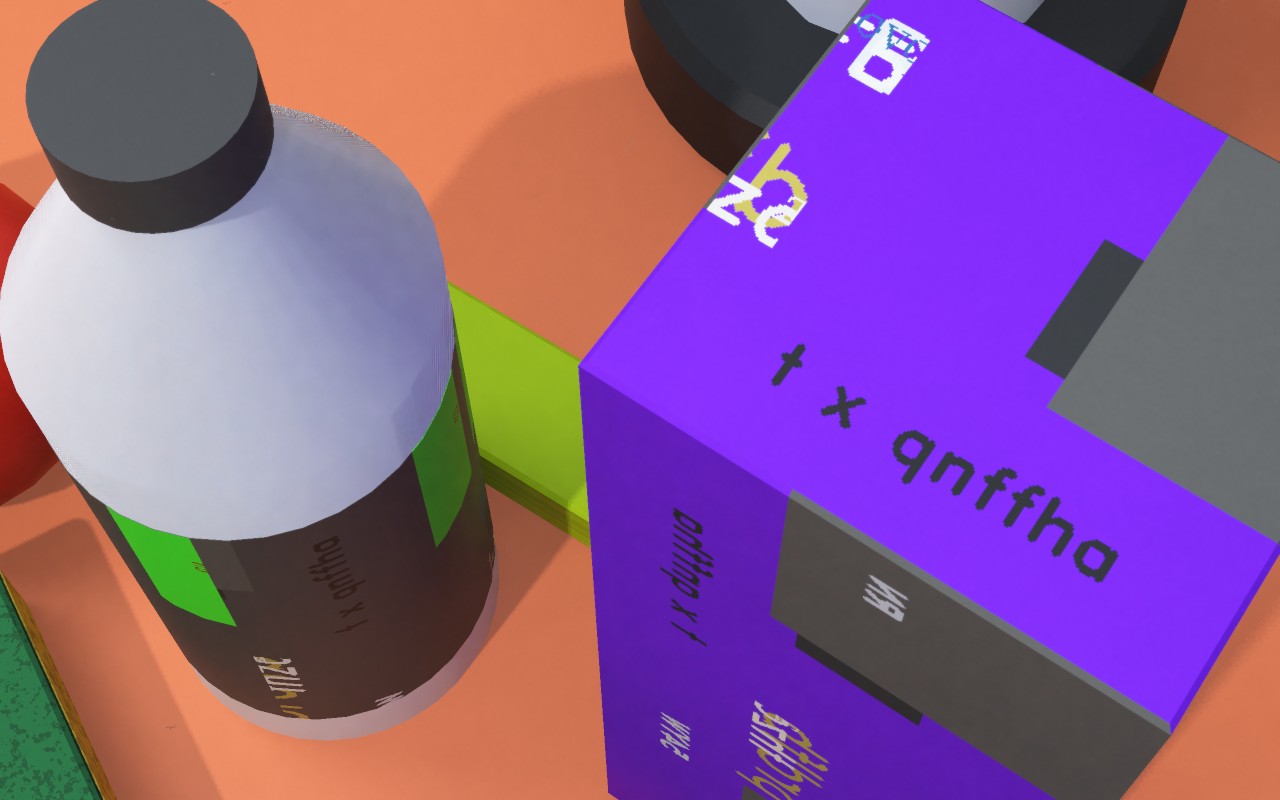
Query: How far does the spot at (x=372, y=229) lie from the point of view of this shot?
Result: 0.304 m
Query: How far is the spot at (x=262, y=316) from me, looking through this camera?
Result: 0.289 m
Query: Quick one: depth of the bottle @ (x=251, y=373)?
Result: 0.293 m
